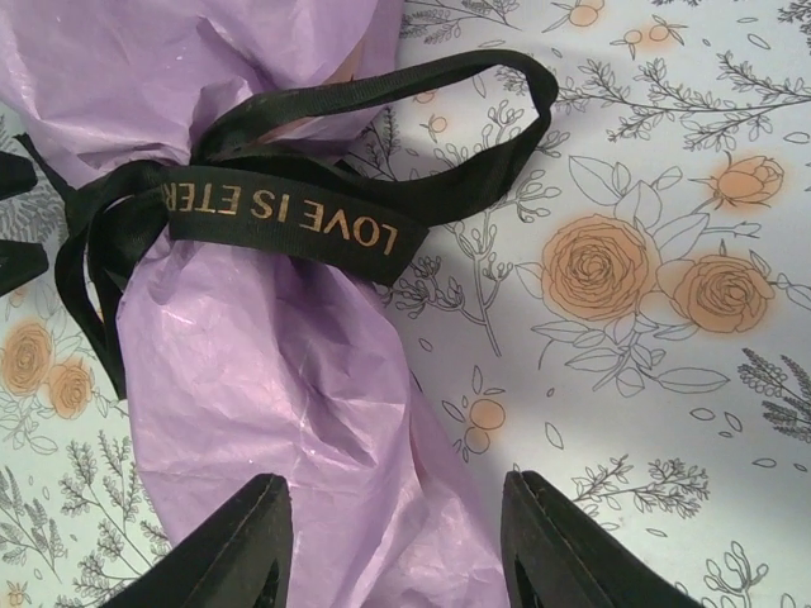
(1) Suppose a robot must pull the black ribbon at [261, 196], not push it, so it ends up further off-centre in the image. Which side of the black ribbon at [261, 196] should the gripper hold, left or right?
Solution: left
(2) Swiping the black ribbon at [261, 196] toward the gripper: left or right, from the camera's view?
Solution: right
